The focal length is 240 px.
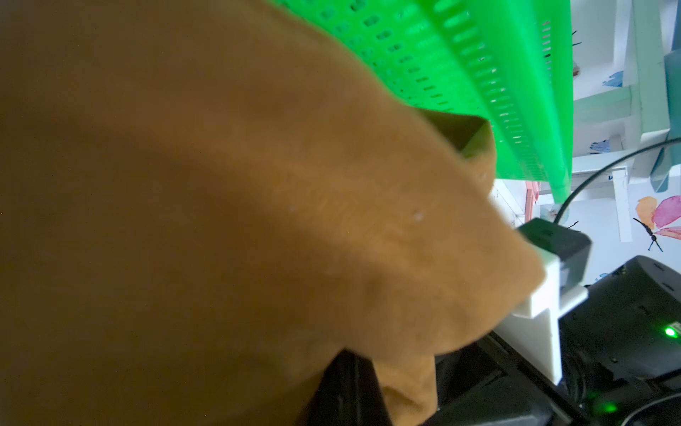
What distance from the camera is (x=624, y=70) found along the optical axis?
1.203ft

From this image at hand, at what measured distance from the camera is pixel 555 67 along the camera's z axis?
0.252m

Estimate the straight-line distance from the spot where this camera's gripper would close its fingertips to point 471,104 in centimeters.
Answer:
11.9

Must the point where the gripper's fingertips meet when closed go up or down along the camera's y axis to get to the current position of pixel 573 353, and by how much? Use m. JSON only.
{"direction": "down", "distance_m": 0.030}

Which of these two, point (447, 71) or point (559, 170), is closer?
point (447, 71)

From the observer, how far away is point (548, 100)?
0.093m

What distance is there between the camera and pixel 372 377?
7.0cm

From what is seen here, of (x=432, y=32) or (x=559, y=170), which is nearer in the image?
(x=432, y=32)

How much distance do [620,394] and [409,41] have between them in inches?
8.41

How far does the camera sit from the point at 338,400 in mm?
63

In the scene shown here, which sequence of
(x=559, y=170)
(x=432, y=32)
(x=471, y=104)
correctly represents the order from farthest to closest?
1. (x=559, y=170)
2. (x=471, y=104)
3. (x=432, y=32)

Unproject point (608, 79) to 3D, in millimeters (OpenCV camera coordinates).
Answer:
(427, -208, 384)

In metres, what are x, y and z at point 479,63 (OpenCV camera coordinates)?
(0.049, -0.052, 0.087)

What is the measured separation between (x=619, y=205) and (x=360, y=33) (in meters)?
0.650

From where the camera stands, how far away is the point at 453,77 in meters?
0.098

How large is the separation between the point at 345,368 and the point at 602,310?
170mm

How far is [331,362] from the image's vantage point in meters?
0.077

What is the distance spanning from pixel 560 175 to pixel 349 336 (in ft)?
0.558

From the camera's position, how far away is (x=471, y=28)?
0.248 ft

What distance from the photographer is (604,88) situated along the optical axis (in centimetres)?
40.0

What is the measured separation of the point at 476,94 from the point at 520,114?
2.1 centimetres

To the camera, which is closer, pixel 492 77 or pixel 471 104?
pixel 492 77

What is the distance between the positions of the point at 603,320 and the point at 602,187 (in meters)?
0.614

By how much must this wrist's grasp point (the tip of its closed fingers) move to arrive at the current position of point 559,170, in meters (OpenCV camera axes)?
(0.134, -0.078, 0.053)

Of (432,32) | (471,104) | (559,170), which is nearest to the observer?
(432,32)

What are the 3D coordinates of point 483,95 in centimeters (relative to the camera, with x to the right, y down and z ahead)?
(6.1, -5.0, 10.4)
